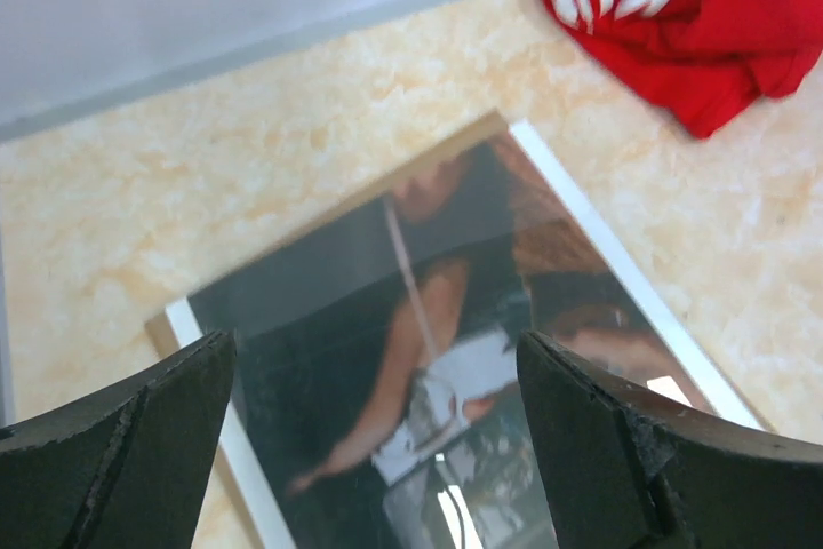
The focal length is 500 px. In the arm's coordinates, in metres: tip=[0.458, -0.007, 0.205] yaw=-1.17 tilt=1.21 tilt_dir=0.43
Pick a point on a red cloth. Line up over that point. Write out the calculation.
Red cloth: pixel (713, 54)
Going straight down, the gripper lands at: (401, 397)
Gap right in the image ~ 0.218 m
Gap up in the image ~ 0.219 m
Image right, in the arm's axes = (cos(yaw), sin(yaw)) = (cos(-1.17), sin(-1.17)) = (0.390, -0.921)
Image up, in the arm's axes = (-sin(yaw), cos(yaw)) = (0.921, 0.390)
Move = gap right * image right + gap up * image up = 0.218 * (0.390, -0.921) + 0.219 * (0.921, 0.390) = (0.287, -0.115) m
New position = tip + move = (0.458, -0.007) + (0.287, -0.115) = (0.745, -0.122) m
Distance to move = sqrt(0.287**2 + (-0.115)**2) = 0.309 m
Lined up to begin with (within 0.02 m)? 0.309 >= 0.02, so no
